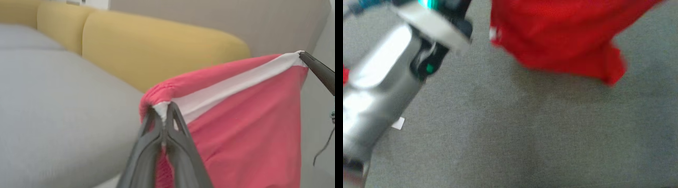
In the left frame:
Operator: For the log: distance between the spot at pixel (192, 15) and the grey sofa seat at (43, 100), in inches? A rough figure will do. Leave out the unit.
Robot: 35
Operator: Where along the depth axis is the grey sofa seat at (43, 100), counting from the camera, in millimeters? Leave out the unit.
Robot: 608
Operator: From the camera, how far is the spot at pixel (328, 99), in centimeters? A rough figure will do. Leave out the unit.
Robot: 92
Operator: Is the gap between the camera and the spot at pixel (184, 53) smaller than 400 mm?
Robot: No.
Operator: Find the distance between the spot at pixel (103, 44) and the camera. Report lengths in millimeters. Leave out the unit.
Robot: 1182
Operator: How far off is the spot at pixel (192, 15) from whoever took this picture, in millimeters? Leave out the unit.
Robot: 1084
